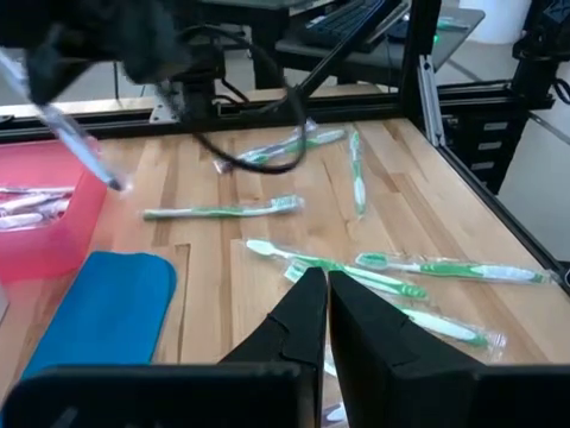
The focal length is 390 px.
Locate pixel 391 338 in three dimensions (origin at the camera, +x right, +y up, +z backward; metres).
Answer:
(0.019, -0.022, -0.067)

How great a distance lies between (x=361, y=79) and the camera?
2.554 feet

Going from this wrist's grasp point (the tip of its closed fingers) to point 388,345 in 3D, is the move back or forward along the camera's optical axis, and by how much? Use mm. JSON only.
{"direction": "back", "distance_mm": 45}

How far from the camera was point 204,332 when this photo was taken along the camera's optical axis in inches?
13.20

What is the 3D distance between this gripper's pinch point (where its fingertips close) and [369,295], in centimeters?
2.4

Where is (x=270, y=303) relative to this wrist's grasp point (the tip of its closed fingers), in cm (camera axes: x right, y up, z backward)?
(-2.6, -6.4, -25.0)

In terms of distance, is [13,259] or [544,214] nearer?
[13,259]

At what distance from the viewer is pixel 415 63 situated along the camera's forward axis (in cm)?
62.5

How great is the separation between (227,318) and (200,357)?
4.3 cm

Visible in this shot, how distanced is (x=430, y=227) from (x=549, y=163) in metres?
2.099

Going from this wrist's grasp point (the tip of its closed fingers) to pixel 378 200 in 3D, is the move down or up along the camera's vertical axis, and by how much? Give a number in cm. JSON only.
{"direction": "up", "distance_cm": 3.7}

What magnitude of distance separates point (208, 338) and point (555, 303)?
0.319 meters

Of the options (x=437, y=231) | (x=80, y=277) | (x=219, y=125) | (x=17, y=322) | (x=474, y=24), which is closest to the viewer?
(x=17, y=322)

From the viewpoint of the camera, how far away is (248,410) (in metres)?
0.036

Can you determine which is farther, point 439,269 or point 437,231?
point 437,231

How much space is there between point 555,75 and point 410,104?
275mm

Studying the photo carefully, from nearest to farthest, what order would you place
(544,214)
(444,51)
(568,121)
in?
(444,51) → (544,214) → (568,121)

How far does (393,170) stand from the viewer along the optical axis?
54.3cm

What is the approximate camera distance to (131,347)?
0.322 m

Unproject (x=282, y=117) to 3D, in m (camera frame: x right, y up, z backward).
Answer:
(-0.005, 0.162, -0.649)

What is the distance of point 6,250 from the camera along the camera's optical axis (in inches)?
14.09

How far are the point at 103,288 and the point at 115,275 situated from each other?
0.018 metres

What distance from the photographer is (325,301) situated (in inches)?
3.46

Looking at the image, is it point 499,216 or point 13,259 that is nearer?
point 13,259

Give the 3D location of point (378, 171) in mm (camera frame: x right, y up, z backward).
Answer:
(131, 59, -541)

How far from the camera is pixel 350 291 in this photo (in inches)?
3.54

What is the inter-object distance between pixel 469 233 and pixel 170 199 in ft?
1.198
